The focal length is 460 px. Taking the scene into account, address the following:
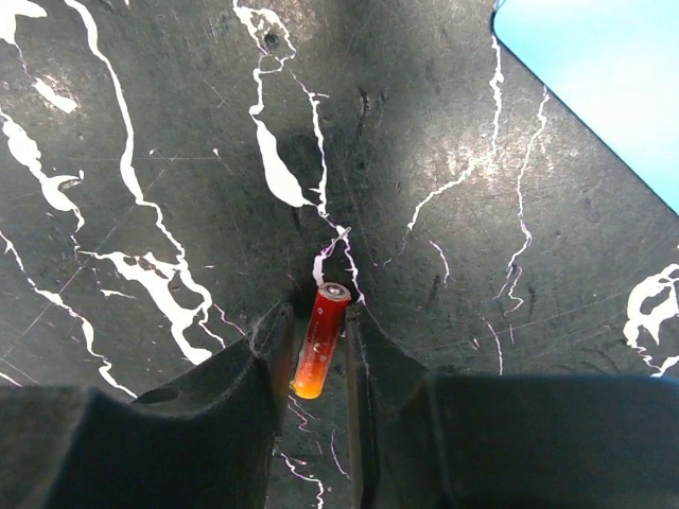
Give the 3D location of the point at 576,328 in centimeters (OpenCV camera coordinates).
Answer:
(7.9, 2.5, 15.2)

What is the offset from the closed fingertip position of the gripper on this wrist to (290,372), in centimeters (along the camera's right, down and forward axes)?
(-0.9, 2.0, 0.3)

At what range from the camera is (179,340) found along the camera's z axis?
0.162 meters

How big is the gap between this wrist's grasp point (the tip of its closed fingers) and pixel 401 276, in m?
0.030

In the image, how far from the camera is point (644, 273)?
141mm

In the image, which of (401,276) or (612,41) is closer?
(612,41)

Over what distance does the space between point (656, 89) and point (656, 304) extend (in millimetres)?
69

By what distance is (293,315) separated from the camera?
0.497 ft

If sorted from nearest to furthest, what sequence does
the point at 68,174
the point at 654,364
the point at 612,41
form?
the point at 612,41 → the point at 68,174 → the point at 654,364

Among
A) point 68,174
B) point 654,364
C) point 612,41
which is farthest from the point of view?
point 654,364

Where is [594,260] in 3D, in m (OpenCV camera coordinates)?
(0.078, 0.002, 0.140)

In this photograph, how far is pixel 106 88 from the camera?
0.409 ft

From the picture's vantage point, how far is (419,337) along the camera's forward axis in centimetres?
15.7

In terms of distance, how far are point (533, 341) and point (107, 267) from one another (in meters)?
0.144

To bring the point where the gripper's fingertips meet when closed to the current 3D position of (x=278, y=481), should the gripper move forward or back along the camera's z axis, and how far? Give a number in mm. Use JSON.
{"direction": "forward", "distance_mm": 45}

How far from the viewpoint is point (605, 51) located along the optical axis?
0.113 m

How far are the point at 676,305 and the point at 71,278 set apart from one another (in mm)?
198

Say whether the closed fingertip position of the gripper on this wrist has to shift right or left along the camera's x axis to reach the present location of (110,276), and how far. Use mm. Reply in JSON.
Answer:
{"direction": "left", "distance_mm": 68}

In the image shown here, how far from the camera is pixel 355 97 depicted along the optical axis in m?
0.123

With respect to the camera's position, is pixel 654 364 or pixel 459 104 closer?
pixel 459 104

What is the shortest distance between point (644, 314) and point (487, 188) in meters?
0.071

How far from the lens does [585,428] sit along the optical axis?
0.031 metres

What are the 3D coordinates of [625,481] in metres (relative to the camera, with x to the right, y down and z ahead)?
(0.019, 0.015, 0.029)

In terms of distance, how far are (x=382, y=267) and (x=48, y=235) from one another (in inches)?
4.21

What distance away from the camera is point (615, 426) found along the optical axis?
32 mm

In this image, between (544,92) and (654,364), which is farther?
(654,364)

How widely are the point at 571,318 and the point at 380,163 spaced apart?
3.24 inches
